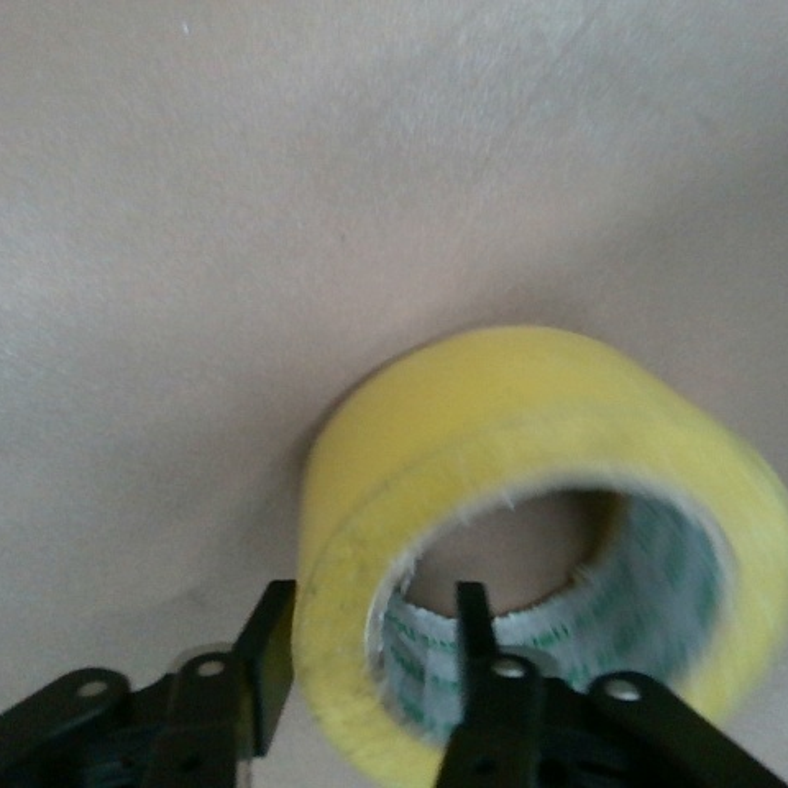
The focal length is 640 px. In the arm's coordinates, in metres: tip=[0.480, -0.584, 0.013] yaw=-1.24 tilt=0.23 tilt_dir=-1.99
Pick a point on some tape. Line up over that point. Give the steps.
Tape: at (542, 544)
Where the gripper would land: (375, 641)
Gap right in the picture: about 0.051 m
Gap up in the picture: about 0.015 m
Picture right, in the arm's axes = (cos(yaw), sin(yaw)) = (cos(-1.24), sin(-1.24)) = (0.325, -0.946)
Picture up, in the arm's axes = (-sin(yaw), cos(yaw)) = (0.946, 0.325)
Move = gap right * picture right + gap up * picture up = 0.051 * (0.325, -0.946) + 0.015 * (0.946, 0.325) = (0.031, -0.043) m
Target = tip + move = (0.480, -0.584) + (0.031, -0.043) = (0.511, -0.627) m
Distance to move = sqrt(0.031^2 + (-0.043)^2) = 0.053 m
Lined up before moving (within 0.02 m)? 0.053 >= 0.02, so no
